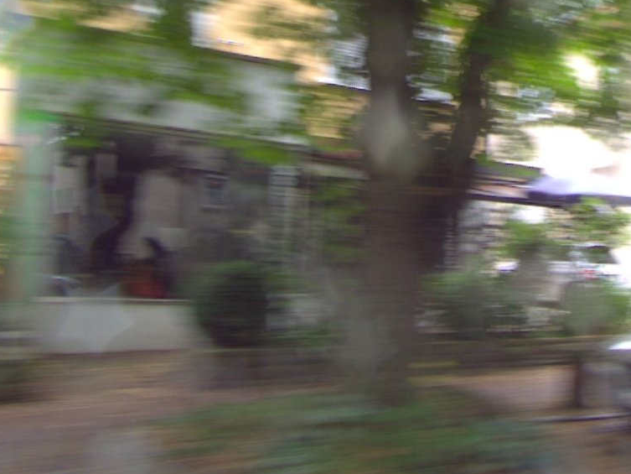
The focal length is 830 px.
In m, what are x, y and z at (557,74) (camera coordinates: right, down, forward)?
(2.88, -1.86, 9.55)

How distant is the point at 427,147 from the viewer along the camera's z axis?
5642 millimetres

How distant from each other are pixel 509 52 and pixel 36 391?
4975 mm

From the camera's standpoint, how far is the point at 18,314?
9861mm

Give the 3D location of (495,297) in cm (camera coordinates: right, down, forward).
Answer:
(218, 69, 974)

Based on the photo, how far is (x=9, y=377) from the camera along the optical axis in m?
7.55

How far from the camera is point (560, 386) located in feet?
24.4

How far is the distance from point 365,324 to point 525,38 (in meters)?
2.17

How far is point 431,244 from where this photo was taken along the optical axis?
556cm

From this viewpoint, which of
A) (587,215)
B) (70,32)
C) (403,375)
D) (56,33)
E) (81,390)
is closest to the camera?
(403,375)

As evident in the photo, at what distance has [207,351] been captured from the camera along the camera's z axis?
325 inches

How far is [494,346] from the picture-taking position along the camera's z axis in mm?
9618

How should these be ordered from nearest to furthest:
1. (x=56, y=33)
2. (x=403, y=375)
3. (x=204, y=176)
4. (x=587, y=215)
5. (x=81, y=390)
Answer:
(x=403, y=375) < (x=81, y=390) < (x=56, y=33) < (x=587, y=215) < (x=204, y=176)

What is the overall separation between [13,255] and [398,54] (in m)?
4.74

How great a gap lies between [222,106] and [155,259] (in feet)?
14.2

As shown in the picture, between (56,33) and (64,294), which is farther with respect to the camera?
(64,294)

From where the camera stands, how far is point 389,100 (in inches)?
218

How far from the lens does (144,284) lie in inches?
424

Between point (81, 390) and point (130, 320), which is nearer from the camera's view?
point (81, 390)

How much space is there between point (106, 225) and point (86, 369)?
2717 mm

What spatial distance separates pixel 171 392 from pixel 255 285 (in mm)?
1314

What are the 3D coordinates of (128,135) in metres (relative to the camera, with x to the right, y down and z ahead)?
(-2.53, -1.33, 11.79)
